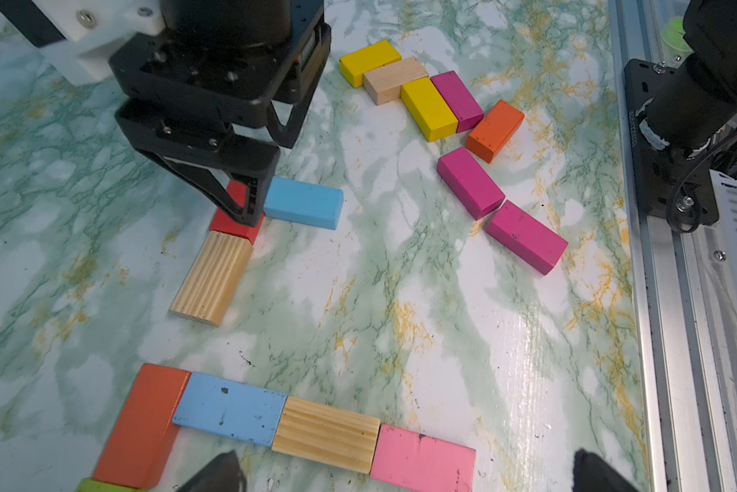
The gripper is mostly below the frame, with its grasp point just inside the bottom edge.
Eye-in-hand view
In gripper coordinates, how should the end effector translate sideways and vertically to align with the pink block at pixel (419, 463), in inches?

It's 0.5 in right and 3.9 in down in the gripper's frame.

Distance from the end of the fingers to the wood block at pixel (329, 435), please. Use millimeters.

The gap is 127 mm.

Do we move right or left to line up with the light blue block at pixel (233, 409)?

From what I can see, left.

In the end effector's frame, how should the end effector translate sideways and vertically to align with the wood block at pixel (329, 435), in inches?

To center the wood block at pixel (329, 435) on the tool axis, the gripper moves 1.6 in left and 3.4 in down.

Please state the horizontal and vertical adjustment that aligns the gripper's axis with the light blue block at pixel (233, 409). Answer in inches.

Move 3.9 in left and 2.9 in down.

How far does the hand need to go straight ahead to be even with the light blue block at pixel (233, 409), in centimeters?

Still 8.9 cm.

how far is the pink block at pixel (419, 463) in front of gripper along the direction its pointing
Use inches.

I'd say 2.9 in.

